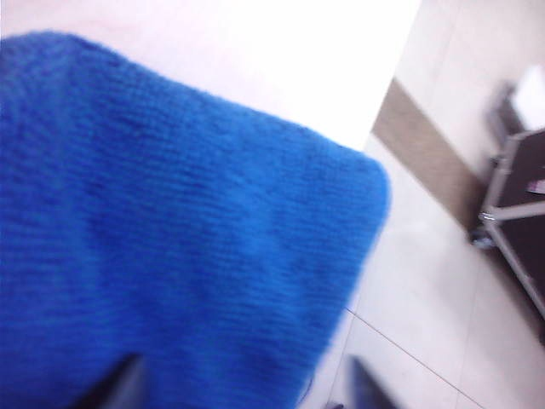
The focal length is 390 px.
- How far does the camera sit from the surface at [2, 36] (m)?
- approximately 0.094 metres
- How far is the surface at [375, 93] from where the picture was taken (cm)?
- approximately 17.3 centimetres
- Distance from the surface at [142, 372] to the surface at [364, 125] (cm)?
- approximately 12.5 centimetres
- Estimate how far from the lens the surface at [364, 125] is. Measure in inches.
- approximately 6.5 inches
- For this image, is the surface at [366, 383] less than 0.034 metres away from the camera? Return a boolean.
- false
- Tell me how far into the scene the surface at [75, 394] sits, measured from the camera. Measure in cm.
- approximately 9.1 centimetres
